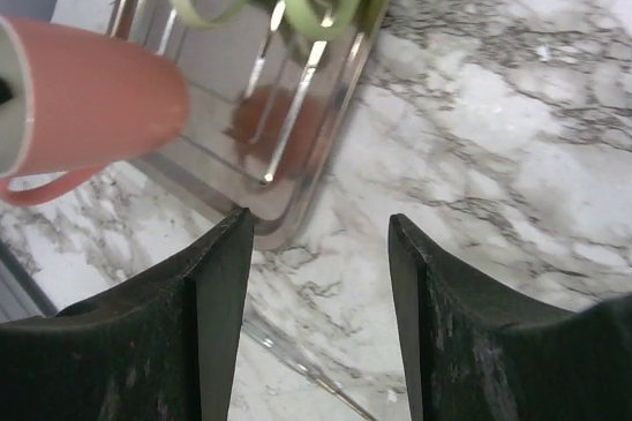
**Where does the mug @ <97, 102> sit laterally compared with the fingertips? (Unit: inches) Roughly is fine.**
Left: 5 inches

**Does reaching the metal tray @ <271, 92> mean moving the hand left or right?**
Left

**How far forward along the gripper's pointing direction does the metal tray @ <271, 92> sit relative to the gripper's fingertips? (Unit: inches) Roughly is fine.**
About 7 inches

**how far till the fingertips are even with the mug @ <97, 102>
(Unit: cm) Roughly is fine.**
About 10 centimetres

